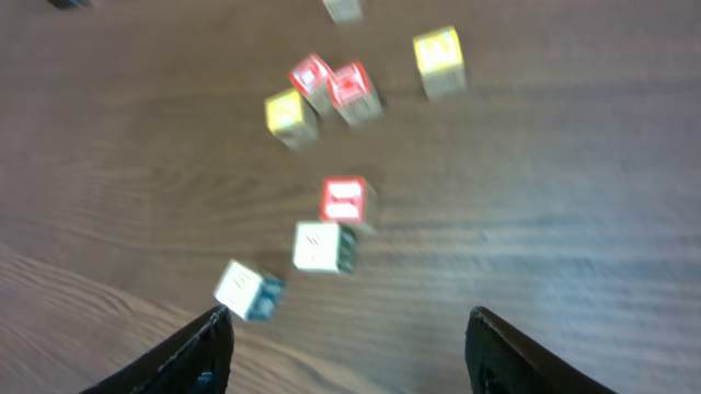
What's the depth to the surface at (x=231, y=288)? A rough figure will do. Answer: 25 centimeters
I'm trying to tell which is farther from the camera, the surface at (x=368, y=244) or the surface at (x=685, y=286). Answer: the surface at (x=368, y=244)
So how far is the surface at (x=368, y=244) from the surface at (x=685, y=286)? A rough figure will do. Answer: 17 centimeters
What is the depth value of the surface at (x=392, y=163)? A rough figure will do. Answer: 27 centimeters
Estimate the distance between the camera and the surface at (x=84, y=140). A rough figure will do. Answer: 43 centimeters
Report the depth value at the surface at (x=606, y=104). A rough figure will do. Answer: 22 centimeters
